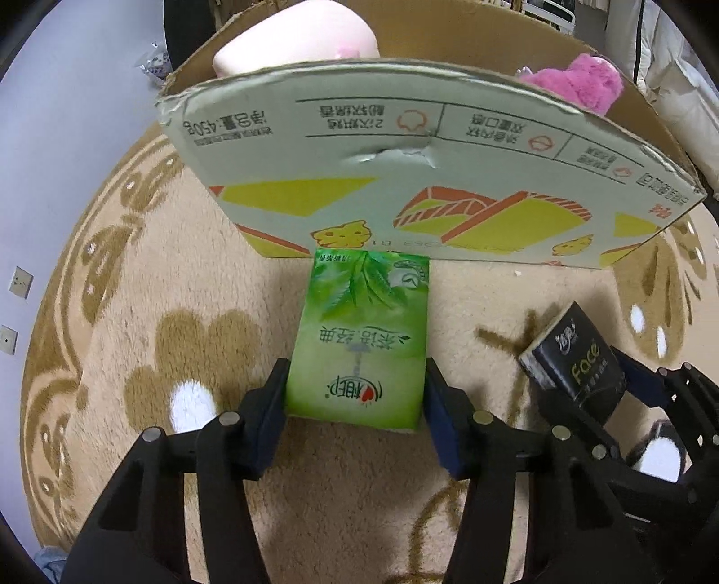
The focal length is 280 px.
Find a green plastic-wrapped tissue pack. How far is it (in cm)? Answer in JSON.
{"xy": [359, 342], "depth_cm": 10.3}
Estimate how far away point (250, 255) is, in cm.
15.6
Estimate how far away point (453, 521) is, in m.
0.102
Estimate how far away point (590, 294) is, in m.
0.141
